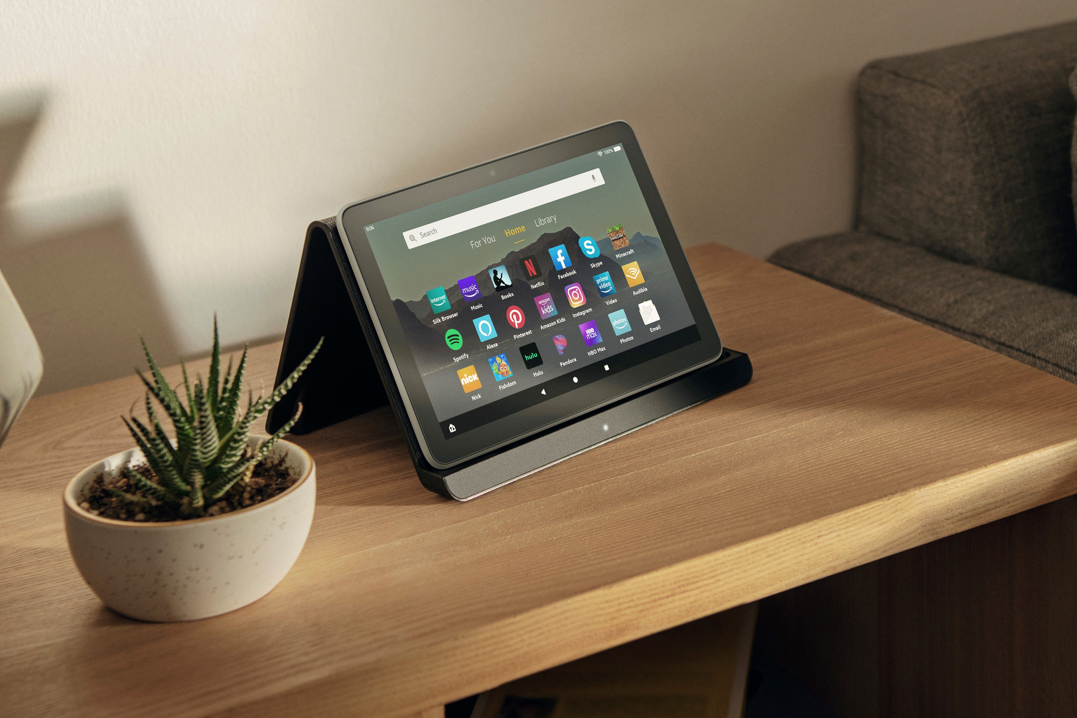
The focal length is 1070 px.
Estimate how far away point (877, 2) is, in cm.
91.6
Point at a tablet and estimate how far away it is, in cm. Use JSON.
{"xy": [527, 291], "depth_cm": 58.9}
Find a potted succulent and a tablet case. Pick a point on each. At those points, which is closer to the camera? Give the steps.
Potted succulent: at (194, 500), depth ≈ 45.5 cm
Tablet case: at (366, 355), depth ≈ 62.6 cm
Compare the depths: 45.5 < 62.6
Closer to the camera: potted succulent
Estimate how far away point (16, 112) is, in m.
0.696
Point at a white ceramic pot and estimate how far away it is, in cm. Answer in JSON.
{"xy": [191, 547], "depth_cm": 44.4}
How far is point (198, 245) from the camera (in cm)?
76.8
